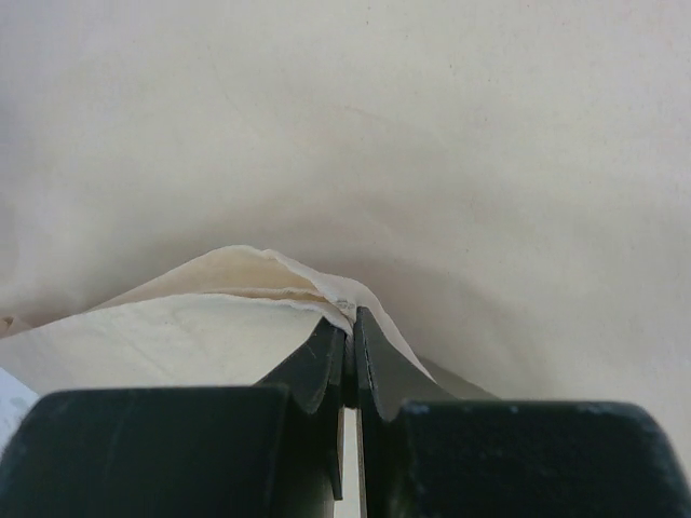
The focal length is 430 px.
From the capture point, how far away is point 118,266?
288 millimetres

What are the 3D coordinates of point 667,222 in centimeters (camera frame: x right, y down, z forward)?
(14.2, -1.9, 19.0)

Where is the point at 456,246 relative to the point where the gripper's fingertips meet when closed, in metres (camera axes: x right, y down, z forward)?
(0.054, -0.028, 0.070)

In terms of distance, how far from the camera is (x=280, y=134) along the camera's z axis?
0.234 meters

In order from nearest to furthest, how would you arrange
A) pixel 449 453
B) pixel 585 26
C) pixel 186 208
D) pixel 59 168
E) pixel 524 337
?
pixel 449 453
pixel 585 26
pixel 524 337
pixel 186 208
pixel 59 168

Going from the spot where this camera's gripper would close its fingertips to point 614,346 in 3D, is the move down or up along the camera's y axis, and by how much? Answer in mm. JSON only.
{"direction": "down", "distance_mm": 22}

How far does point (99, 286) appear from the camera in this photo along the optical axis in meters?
0.297

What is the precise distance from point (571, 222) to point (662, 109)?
59 millimetres

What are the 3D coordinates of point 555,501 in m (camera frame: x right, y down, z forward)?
(0.014, 0.016, 0.029)

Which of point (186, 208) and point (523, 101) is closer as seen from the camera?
point (523, 101)

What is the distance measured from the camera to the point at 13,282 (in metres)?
0.322

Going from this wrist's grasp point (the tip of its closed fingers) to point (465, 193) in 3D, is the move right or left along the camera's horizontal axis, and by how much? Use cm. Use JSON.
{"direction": "right", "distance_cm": 5.7}

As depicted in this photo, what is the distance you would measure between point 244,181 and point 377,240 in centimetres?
8.5

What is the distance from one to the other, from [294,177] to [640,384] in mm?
208

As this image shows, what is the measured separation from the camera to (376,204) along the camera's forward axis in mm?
227

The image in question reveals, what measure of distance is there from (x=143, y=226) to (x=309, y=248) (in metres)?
0.117

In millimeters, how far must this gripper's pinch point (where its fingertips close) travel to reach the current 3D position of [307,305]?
24

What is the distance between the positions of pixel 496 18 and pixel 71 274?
1.030 ft

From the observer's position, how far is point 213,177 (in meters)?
0.252

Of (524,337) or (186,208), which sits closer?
(524,337)

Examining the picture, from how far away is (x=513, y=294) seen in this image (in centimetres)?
21.6

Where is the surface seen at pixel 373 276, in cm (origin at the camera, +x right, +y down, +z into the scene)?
(1.0, 0.6, 23.6)

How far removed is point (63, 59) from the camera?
0.869 ft

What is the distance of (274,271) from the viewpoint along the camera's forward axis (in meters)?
0.174

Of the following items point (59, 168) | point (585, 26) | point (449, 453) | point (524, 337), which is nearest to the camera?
point (449, 453)

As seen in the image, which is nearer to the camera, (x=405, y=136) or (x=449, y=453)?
(x=449, y=453)

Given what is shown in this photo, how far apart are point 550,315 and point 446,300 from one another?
52 mm
